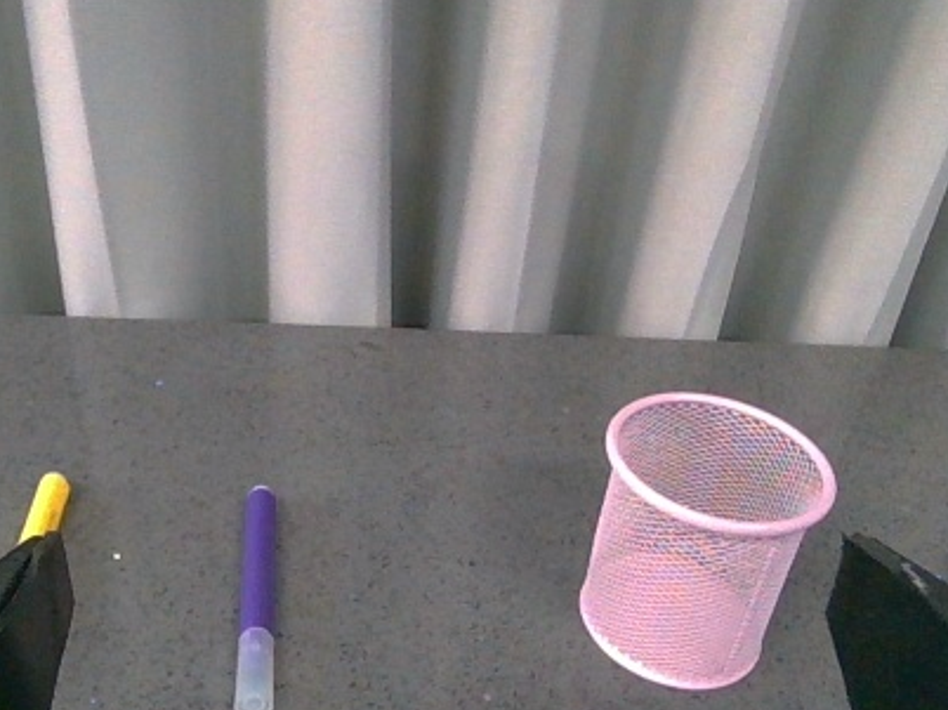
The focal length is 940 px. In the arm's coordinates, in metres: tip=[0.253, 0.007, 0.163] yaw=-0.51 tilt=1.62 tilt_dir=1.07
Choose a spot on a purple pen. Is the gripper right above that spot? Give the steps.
Purple pen: at (255, 600)
Where the gripper would land: below the picture
Gap right in the picture ≈ -0.046 m
Gap up in the picture ≈ 0.250 m
Picture right, in the arm's axes = (cos(yaw), sin(yaw)) = (cos(-0.51), sin(-0.51)) = (0.873, -0.488)
Picture up, in the arm's axes = (-sin(yaw), cos(yaw)) = (0.488, 0.873)
Move = gap right * picture right + gap up * picture up = -0.046 * (0.873, -0.488) + 0.250 * (0.488, 0.873) = (0.082, 0.241) m
Goal = tip + move = (0.253, 0.007) + (0.082, 0.241) = (0.335, 0.248) m
Distance to move = sqrt(0.082^2 + 0.241^2) = 0.255 m
Lined up (within 0.02 m)? 0.255 >= 0.02, so no
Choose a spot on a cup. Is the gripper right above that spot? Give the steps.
Cup: at (708, 538)
Where the gripper would land: below the picture
Gap right in the picture ≈ 0.128 m
Gap up in the picture ≈ 0.203 m
Picture right, in the arm's axes = (cos(yaw), sin(yaw)) = (cos(-0.51), sin(-0.51)) = (0.873, -0.488)
Picture up, in the arm's axes = (-sin(yaw), cos(yaw)) = (0.488, 0.873)
Move = gap right * picture right + gap up * picture up = 0.128 * (0.873, -0.488) + 0.203 * (0.488, 0.873) = (0.211, 0.115) m
Goal = tip + move = (0.253, 0.007) + (0.211, 0.115) = (0.464, 0.122) m
Distance to move = sqrt(0.211^2 + 0.115^2) = 0.240 m
Lined up (within 0.02 m)? 0.240 >= 0.02, so no
